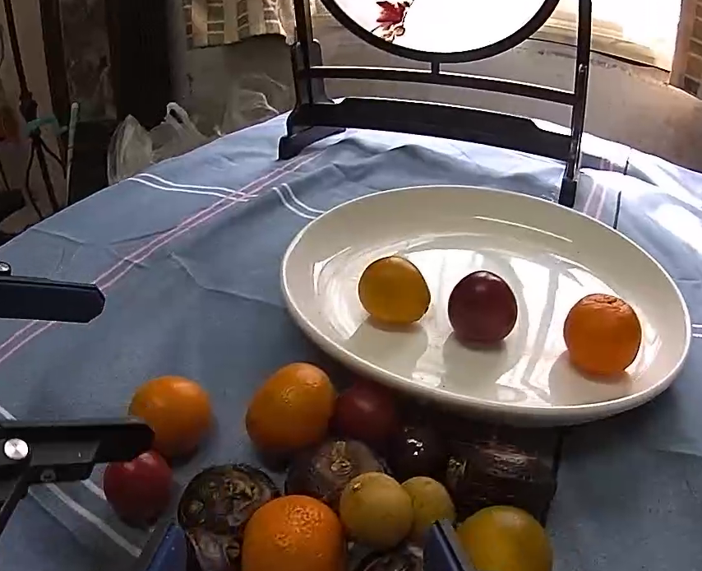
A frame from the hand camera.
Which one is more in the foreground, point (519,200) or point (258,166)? point (519,200)
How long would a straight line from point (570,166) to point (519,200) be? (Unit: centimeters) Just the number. 15.3
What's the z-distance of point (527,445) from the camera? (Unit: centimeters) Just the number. 22.2
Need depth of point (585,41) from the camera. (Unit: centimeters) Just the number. 46.7
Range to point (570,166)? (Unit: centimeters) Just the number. 50.1
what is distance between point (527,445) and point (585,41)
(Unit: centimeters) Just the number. 46.1
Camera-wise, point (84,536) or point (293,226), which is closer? point (84,536)
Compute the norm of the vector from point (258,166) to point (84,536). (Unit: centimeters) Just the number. 49.0
